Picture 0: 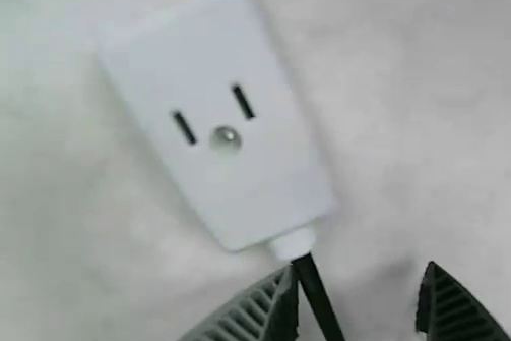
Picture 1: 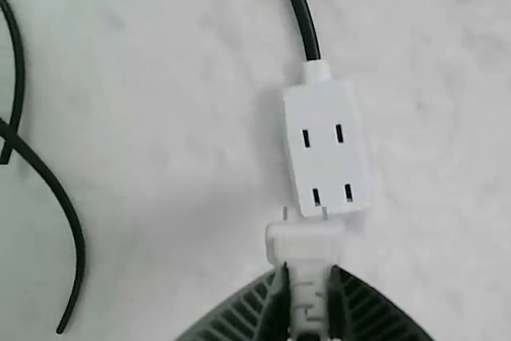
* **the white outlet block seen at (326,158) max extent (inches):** 2.3
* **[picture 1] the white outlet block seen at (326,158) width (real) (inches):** 1.1
